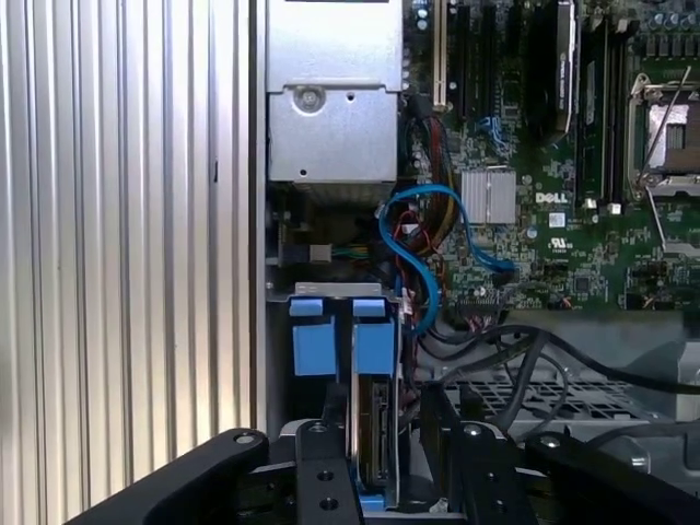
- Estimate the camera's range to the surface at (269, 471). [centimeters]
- 10.3 cm
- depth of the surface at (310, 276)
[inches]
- 10.5 in
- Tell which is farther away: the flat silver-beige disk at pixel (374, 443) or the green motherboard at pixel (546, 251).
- the green motherboard
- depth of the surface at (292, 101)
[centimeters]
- 21.0 cm
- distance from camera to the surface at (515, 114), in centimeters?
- 35.0 cm
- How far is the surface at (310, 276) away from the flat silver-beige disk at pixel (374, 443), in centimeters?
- 10.3 cm
